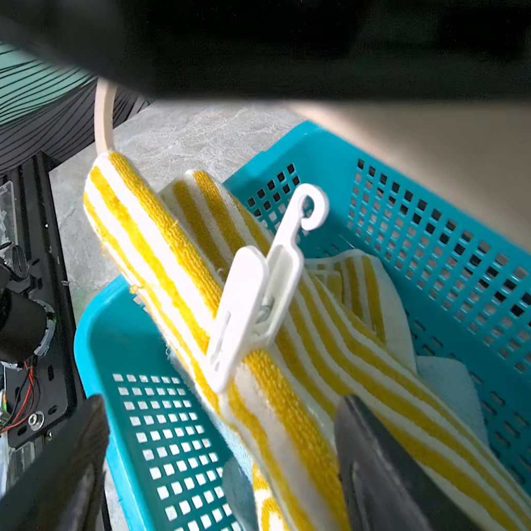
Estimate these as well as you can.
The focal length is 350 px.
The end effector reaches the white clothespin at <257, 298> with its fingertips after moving 0.5 in right, 0.7 in up and 0.9 in forward.
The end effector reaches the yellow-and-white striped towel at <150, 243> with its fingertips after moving 1.2 in left, 0.4 in up and 2.7 in forward.
